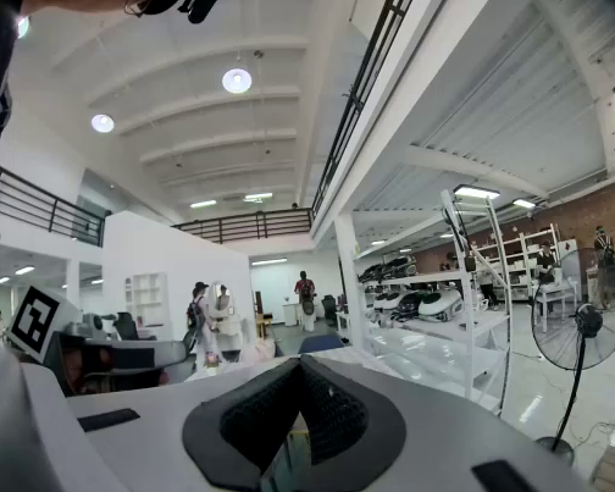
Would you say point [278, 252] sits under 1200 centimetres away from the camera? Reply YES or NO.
YES

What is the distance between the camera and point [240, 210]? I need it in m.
8.664 metres from the camera.

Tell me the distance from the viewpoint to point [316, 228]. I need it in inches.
It's about 194.9 inches away.

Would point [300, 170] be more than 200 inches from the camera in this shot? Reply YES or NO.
YES

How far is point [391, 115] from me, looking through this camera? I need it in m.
It's about 1.427 metres away.

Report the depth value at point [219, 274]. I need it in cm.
Maybe 357.0 centimetres.

